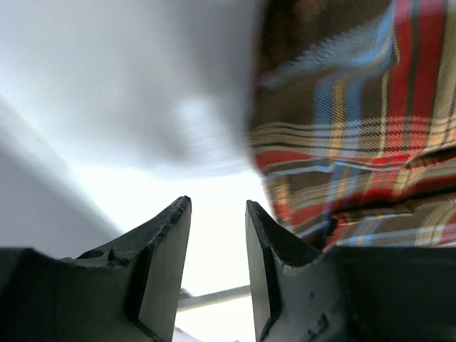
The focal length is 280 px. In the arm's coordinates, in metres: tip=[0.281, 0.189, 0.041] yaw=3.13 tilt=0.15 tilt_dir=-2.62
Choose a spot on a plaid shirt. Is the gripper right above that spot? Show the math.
Plaid shirt: pixel (353, 133)
Going straight down, the gripper lands at: (211, 165)
Gap right in the image ≈ 0.074 m
Gap up in the image ≈ 0.029 m
Image right, in the arm's axes = (cos(yaw), sin(yaw)) = (cos(3.13), sin(3.13)) = (-1.000, 0.012)
Image up, in the arm's axes = (-sin(yaw), cos(yaw)) = (-0.012, -1.000)
Move = gap right × image right + gap up × image up = 0.074 × (-1.000, 0.012) + 0.029 × (-0.012, -1.000) = (-0.074, -0.028) m
Goal = tip + move = (0.281, 0.189) + (-0.074, -0.028) = (0.207, 0.161) m
Distance to move = √((-0.074)² + (-0.028)²) = 0.079 m
Lined up (within 0.02 m)? 0.079 ≥ 0.02, so no
